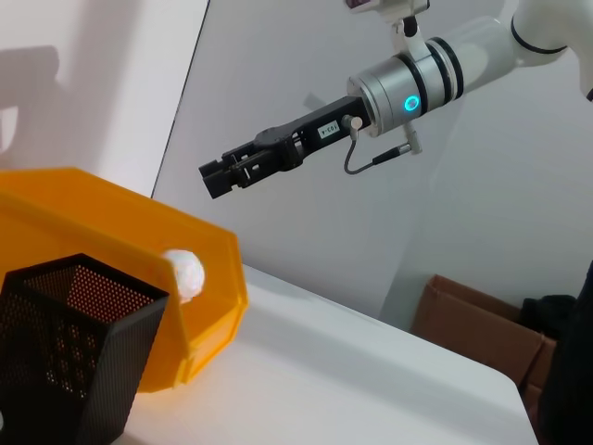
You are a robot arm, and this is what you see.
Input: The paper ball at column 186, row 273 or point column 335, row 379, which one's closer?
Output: The paper ball at column 186, row 273 is nearer the lens.
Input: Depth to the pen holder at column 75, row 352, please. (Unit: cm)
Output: 31.5cm from the camera.
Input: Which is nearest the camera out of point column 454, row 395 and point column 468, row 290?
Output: Going with point column 454, row 395.
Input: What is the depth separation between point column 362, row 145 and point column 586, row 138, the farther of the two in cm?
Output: Looks like 165.0cm.
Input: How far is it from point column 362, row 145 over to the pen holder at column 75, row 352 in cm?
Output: About 58.6cm.
